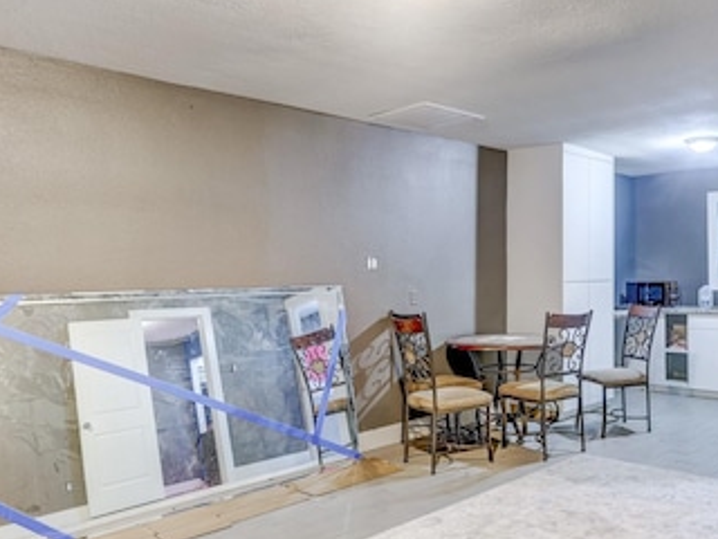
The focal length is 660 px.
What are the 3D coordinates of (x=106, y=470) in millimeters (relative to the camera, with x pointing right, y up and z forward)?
(-1256, -1045, 3760)

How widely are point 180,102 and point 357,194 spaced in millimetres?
1359

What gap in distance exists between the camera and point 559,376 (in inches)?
189

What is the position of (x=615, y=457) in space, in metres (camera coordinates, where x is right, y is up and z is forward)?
(1.79, -1.31, 4.30)

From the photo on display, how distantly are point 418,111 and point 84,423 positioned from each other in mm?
2733

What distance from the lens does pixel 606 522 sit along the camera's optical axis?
10.4 ft

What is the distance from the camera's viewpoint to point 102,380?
12.6 feet

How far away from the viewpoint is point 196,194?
4.32 metres

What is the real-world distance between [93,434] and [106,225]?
3.69 ft

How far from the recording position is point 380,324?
16.7ft

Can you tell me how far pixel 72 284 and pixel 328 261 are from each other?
1.61 meters

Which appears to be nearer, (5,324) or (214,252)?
(5,324)

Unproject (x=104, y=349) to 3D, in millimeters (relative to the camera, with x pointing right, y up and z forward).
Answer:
(-1307, -428, 3884)

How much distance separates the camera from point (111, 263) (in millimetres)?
4024

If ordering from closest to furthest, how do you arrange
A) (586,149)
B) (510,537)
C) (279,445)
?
(510,537), (279,445), (586,149)

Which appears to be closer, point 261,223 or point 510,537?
point 510,537

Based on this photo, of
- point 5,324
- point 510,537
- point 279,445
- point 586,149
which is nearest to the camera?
point 510,537

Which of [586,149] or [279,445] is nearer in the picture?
[279,445]

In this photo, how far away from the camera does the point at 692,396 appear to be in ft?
20.2

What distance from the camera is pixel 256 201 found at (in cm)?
455

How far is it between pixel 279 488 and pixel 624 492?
81.5 inches

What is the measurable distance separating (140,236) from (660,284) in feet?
16.6

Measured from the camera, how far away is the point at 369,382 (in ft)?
16.4
